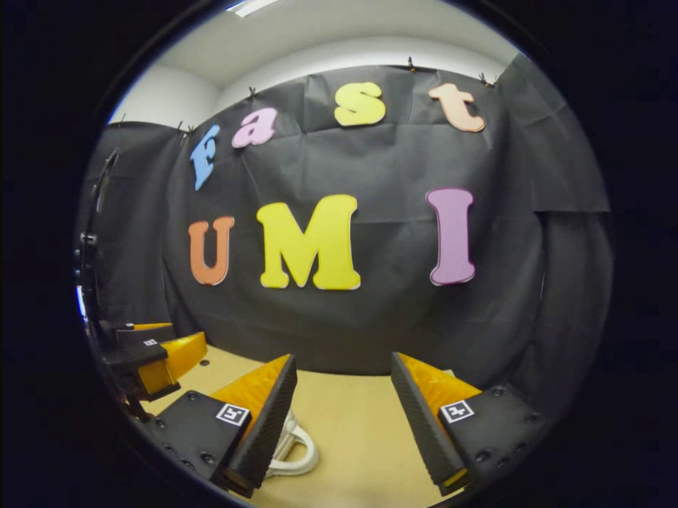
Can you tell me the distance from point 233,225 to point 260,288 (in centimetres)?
34.3

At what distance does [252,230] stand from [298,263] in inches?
10.76

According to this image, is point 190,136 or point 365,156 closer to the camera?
point 365,156

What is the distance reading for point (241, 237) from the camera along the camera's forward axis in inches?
34.68

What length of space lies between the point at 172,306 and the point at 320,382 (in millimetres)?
1039

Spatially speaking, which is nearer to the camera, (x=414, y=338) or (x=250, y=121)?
(x=414, y=338)

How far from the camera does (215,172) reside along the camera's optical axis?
3.138 feet

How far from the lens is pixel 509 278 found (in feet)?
2.136

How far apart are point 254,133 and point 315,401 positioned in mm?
1303

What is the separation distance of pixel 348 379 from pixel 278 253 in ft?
2.013

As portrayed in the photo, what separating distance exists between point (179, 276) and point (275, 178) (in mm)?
840

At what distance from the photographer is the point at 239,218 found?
88.6cm

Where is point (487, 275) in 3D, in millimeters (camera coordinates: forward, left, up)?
(662, -534, -87)

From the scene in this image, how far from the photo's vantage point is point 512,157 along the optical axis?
63.9 cm

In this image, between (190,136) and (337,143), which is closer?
(337,143)

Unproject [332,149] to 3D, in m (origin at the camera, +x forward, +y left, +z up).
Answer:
(0.763, 0.027, 0.457)

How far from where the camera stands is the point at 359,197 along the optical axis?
73.1 centimetres

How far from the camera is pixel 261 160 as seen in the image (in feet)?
2.758

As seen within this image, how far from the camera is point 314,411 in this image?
0.527 metres

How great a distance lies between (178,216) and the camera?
1.017 m

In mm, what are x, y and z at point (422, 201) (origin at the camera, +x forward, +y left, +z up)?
(685, -279, 201)
